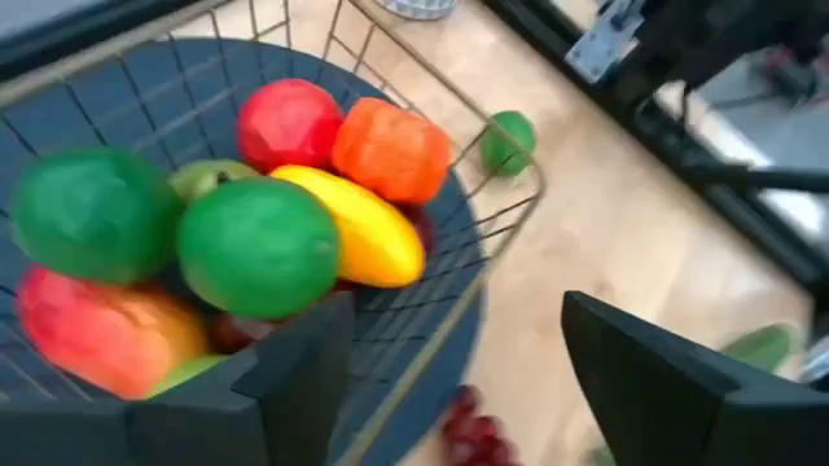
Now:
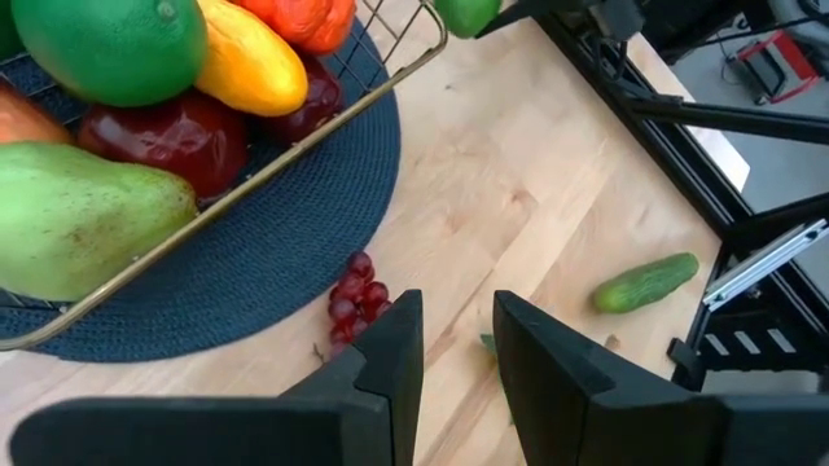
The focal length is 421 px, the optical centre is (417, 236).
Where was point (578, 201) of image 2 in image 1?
[658, 282]
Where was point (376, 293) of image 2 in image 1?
[491, 430]
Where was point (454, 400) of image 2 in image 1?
out of view
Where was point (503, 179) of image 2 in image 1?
[583, 273]
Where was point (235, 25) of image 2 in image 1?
[354, 209]
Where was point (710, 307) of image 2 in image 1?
[814, 375]
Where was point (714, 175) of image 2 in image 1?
[791, 229]
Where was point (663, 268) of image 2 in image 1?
[761, 346]
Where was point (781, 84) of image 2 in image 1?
[818, 84]
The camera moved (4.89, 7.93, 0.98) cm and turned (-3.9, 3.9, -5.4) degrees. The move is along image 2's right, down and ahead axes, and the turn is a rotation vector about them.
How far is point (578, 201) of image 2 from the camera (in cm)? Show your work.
In image 1: (658, 282)
Lens distortion: small
With the camera's turn undone = (658, 282) rotated by (3.9, -3.9, 5.4) degrees = (616, 272)
Parallax in y = 272 - 201 = 71 px
Pixels from centre = 272 - 236 = 36 px
Depth = (focal length * move down - pixels from centre * move ahead) / parallax = (421 * 7.93 - 36 * 0.98) / 71 = (3338.53 - 35.28) / 71 = 3303.25 / 71 = 46.5 cm
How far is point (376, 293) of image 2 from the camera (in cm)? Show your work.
In image 1: (491, 430)
Lens distortion: small
With the camera's turn undone = (491, 430) rotated by (3.9, -3.9, 5.4) degrees = (444, 399)
Parallax in y = 399 - 293 = 106 px
Pixels from centre = 399 - 236 = 163 px
Depth = (focal length * move down - pixels from centre * move ahead) / parallax = (421 * 7.93 - 163 * 0.98) / 106 = (3338.53 - 159.74) / 106 = 3178.79 / 106 = 30.0 cm
